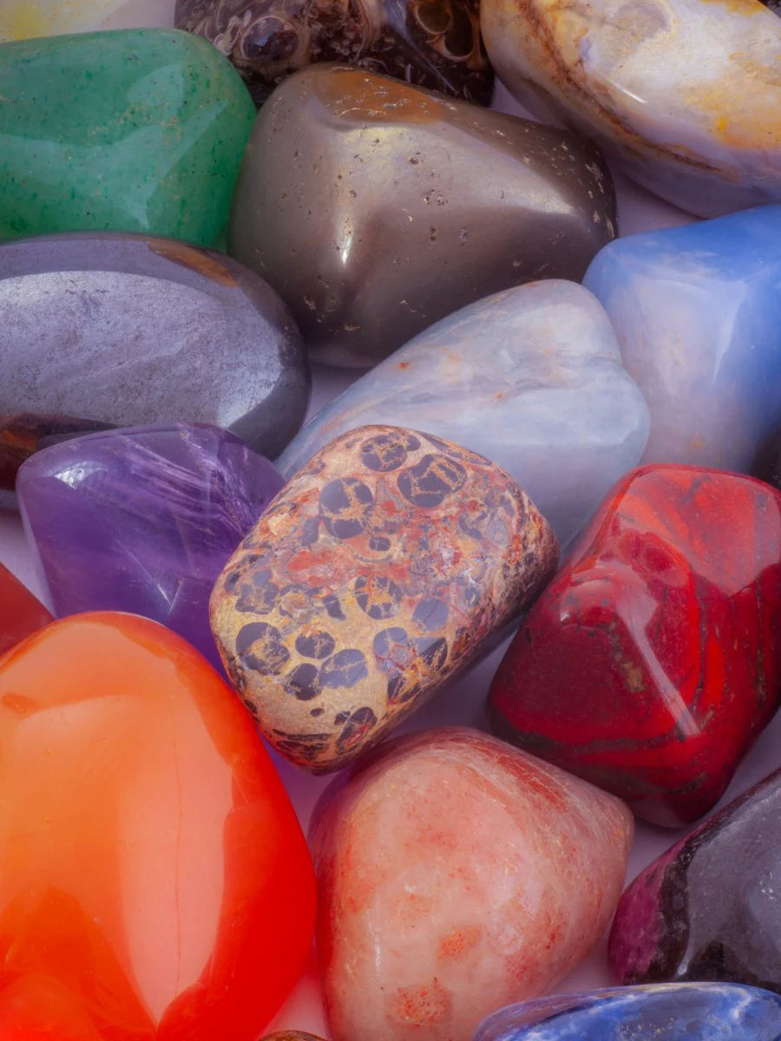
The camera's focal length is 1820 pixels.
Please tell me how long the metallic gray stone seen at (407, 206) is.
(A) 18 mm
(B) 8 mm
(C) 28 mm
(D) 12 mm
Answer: (C)
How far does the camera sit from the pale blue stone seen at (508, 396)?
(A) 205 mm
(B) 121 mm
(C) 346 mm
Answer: (B)
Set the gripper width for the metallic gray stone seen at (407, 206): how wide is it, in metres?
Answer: 0.018 m
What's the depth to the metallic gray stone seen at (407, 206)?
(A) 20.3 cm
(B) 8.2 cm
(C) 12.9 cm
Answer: (C)
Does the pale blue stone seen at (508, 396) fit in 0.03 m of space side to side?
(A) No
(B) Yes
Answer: (B)
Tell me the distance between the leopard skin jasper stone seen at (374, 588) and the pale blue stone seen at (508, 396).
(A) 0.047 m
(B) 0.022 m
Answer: (B)
